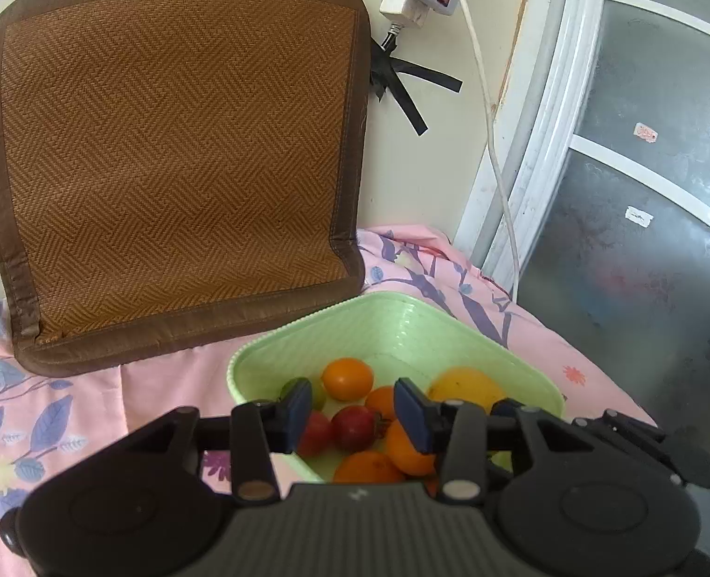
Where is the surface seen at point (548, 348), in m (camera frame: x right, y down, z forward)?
(0.224, 0.067, 0.352)

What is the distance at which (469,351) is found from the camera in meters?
0.253

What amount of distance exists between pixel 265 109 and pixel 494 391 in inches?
11.35

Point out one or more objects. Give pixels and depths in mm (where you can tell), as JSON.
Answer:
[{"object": "light green basket", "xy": [396, 324], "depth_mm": 280}, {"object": "glass door", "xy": [629, 217]}, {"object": "white cable", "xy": [494, 162]}, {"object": "yellow fruit", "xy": [466, 385], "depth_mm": 185}, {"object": "brown woven mat", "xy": [177, 170], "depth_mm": 258}]

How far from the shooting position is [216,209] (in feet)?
0.982

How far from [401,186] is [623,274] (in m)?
0.340

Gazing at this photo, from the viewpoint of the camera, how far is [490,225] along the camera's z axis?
0.540 m

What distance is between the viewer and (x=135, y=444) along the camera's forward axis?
2.66 inches

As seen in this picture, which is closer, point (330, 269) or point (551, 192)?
point (330, 269)

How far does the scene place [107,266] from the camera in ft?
0.848

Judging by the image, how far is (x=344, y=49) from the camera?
280mm

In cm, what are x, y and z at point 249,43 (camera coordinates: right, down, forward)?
(-8.9, -21.0, 23.2)

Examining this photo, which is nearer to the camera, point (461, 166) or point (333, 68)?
point (333, 68)

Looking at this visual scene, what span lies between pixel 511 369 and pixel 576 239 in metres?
0.320

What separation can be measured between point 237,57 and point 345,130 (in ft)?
0.447

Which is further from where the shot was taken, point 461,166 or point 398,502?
point 461,166

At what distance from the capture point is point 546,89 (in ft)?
1.375

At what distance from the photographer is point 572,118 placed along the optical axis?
15.22 inches
